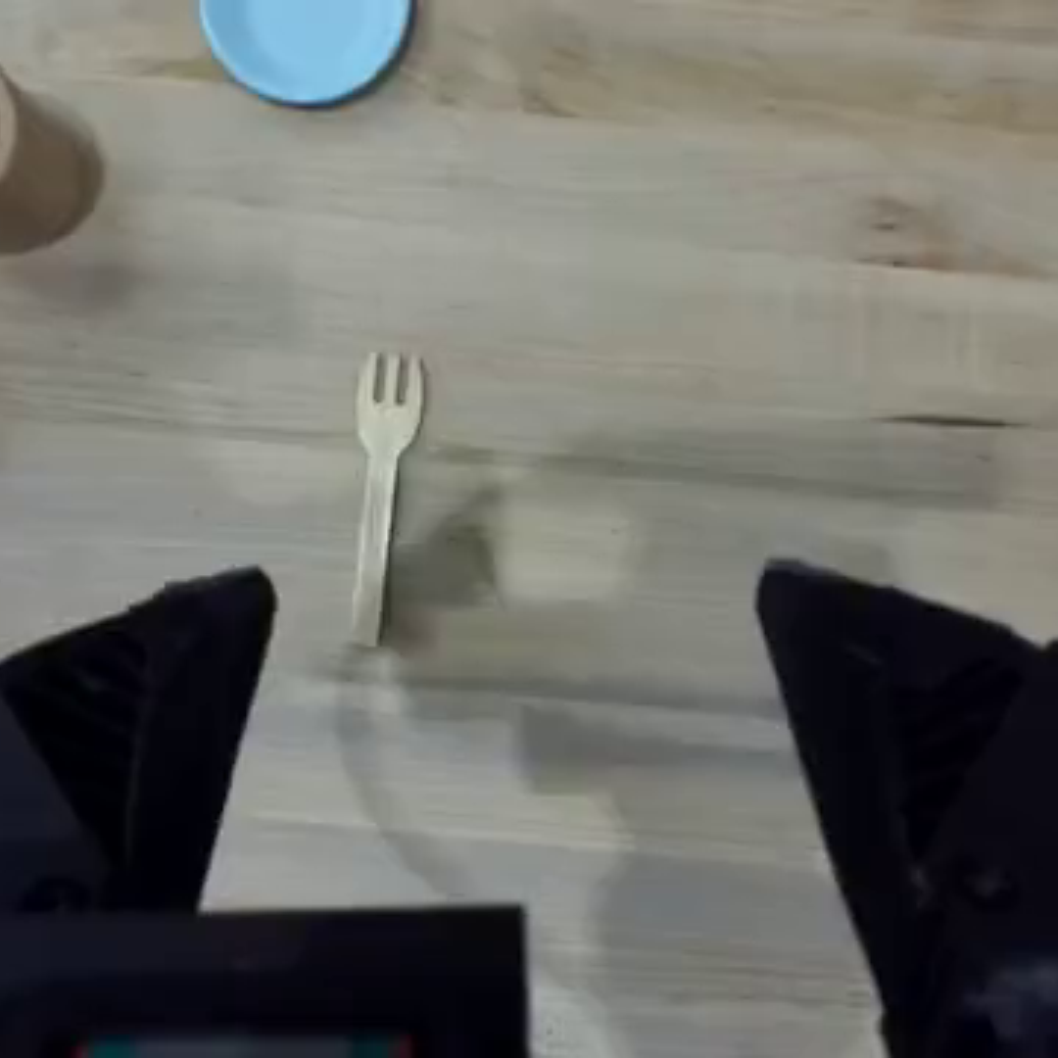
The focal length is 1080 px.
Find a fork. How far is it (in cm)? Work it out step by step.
Pixel: (392, 371)
Edge pixels: (384, 616), (390, 357)
Span in the image = √((390 − 384)² + (616 − 357)²) = 259 px
Actual span ≈ 10.0 cm
Depth = focal length × actual span ÷ span in the image = 1080 × 10.0 ÷ 259 = 41.7 cm
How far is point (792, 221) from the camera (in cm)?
41.5
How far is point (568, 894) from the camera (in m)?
0.414
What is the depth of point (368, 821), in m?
0.414
